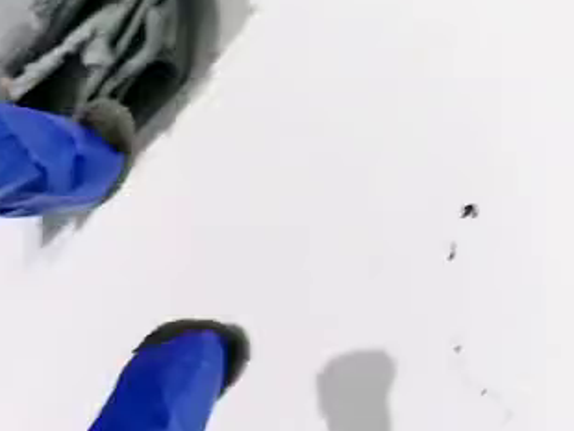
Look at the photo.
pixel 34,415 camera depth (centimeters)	27.1
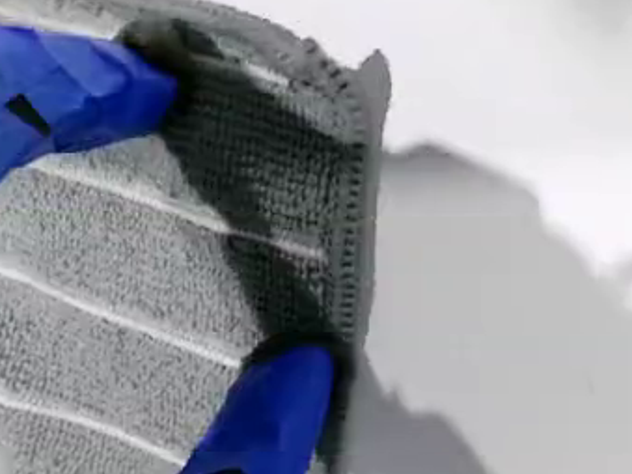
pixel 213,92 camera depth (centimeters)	12.8
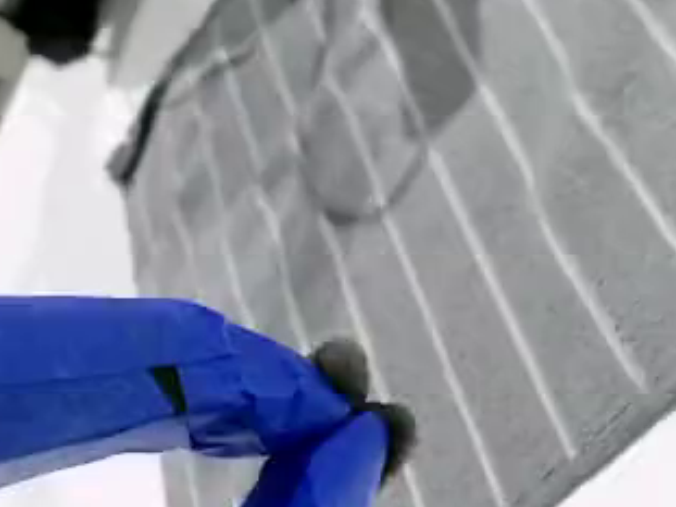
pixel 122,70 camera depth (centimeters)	57.4
